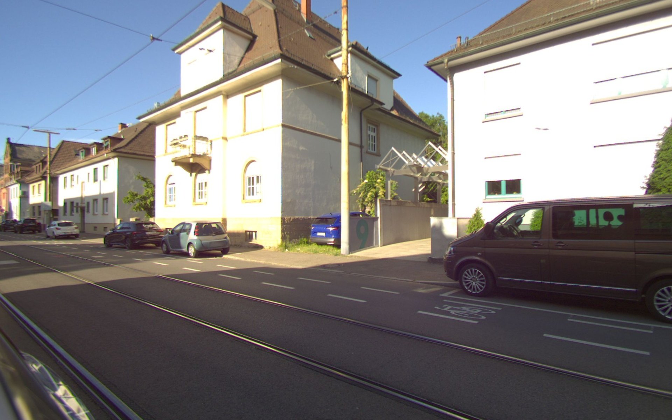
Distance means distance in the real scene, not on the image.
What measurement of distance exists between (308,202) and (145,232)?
28.6 feet

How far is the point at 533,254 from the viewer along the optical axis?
254 inches

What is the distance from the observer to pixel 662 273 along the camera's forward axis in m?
5.34

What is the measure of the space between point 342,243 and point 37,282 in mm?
9163

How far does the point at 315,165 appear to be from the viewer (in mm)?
18038

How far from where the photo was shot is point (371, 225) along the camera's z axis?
14898mm

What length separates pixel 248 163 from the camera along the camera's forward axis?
1782 cm

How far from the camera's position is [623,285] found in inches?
220

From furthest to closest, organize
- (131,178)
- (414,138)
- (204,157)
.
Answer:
1. (131,178)
2. (414,138)
3. (204,157)

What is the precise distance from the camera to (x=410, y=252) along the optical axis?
13.8m

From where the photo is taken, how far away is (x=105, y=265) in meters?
11.7

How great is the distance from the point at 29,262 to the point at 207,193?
8.56 meters

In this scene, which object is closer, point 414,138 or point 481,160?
point 481,160

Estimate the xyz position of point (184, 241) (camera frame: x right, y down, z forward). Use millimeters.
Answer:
(-6083, 1333, 14545)

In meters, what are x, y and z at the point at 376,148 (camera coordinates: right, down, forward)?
(3.13, -4.06, 24.18)

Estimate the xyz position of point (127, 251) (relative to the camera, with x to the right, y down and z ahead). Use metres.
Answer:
(-10.58, 2.14, 18.14)

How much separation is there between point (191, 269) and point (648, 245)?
36.1ft

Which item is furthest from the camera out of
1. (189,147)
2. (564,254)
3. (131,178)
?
(131,178)

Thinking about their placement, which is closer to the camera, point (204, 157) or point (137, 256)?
point (137, 256)

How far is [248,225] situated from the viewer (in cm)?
1760

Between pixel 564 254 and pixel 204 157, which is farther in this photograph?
pixel 204 157

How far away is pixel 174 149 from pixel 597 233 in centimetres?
2007

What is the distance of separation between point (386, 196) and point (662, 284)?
562 inches
